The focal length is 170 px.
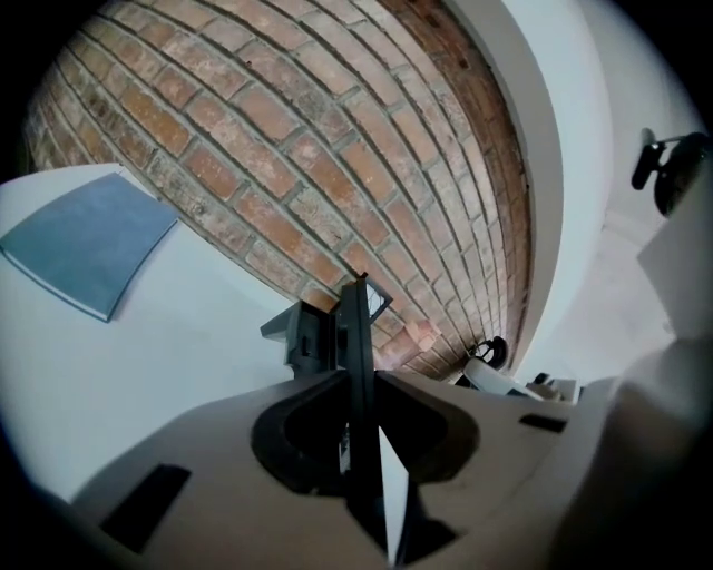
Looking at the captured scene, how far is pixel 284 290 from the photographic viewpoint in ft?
1.014

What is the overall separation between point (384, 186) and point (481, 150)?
26.8cm

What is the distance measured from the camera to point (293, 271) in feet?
0.972

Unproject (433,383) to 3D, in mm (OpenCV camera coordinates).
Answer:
(41, 53, 79)

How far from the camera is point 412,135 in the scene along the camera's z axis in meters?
0.228

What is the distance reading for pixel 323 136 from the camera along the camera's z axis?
201mm

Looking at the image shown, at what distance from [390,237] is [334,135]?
0.670 ft

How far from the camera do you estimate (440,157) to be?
0.260 m

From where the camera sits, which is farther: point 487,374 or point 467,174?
point 467,174

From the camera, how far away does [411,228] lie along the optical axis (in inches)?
12.70

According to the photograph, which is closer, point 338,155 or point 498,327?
point 338,155

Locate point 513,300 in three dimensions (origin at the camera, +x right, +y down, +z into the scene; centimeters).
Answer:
(75.5, 6.8, 64.6)

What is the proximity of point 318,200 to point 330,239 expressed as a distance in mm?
70

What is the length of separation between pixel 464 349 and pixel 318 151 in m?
0.927

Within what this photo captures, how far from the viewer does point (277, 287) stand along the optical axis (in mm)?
303

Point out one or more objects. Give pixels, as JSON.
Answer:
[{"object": "black handset", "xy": [358, 333]}]

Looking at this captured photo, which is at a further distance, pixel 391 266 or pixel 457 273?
pixel 457 273

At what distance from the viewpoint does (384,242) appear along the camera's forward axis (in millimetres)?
321
